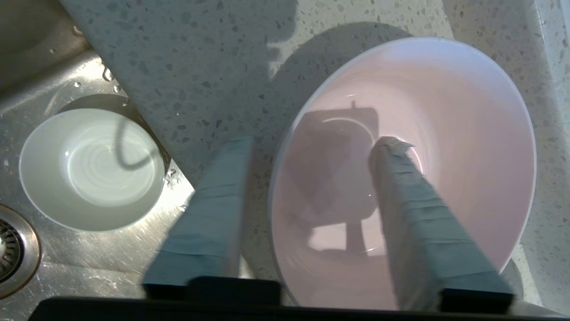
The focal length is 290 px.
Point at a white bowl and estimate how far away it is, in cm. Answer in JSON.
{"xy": [91, 165], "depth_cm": 30.5}
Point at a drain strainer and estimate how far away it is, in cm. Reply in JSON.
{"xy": [18, 237], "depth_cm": 29.8}
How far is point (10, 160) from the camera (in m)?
0.294
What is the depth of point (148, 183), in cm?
31.3
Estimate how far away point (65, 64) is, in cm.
28.7
